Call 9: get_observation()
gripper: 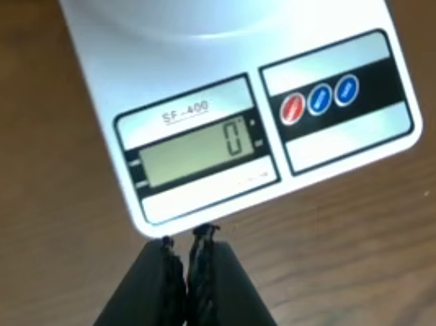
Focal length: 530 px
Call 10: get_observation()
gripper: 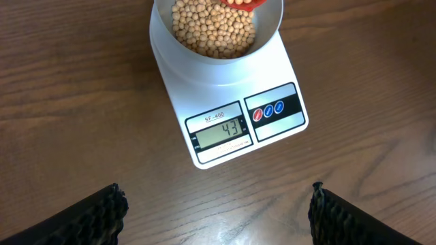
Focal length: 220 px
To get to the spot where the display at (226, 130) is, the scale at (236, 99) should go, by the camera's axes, 12mm to the left, 36mm down and 1mm back.
